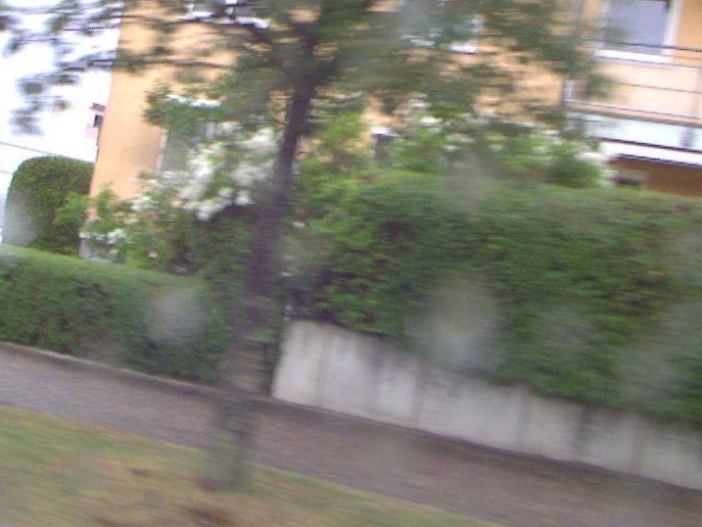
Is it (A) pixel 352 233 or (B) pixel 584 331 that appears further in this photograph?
(A) pixel 352 233

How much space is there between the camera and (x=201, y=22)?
512 centimetres

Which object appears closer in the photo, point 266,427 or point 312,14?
point 312,14

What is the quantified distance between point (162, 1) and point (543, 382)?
5.07 m

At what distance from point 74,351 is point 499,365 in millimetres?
4920

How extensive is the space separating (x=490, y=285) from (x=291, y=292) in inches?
83.4

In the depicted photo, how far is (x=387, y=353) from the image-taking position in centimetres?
966

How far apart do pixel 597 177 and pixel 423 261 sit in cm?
174

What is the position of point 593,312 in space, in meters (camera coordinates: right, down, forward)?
(1.99, 0.39, 8.47)

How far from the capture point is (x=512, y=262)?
28.4 ft

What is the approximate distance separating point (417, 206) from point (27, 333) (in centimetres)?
505

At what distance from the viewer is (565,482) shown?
828 centimetres

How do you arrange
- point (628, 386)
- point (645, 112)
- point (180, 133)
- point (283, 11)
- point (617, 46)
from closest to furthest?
point (283, 11) → point (617, 46) → point (628, 386) → point (180, 133) → point (645, 112)

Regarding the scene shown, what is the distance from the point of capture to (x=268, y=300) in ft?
16.9

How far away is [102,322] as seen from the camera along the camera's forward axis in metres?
10.6

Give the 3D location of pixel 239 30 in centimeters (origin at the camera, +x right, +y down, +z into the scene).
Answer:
(-54, -107, 456)

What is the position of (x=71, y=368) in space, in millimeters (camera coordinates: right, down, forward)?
(-3068, 1111, 10299)

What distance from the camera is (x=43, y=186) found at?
21.6 metres

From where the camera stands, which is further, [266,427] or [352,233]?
[352,233]

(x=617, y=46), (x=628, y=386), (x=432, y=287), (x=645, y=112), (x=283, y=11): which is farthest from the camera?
(x=645, y=112)

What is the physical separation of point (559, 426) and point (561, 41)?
5434 mm

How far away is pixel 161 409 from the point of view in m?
8.84

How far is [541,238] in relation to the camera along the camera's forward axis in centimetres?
863
